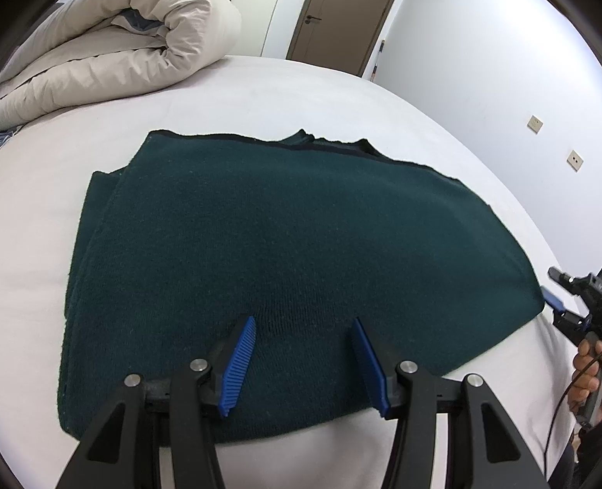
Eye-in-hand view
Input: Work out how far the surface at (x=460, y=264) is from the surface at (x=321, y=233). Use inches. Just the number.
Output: 5.4
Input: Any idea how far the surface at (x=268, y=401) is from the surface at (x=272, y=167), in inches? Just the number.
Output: 7.1
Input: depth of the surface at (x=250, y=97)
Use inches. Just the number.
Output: 15.1
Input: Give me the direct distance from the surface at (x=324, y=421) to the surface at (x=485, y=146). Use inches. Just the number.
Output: 70.1
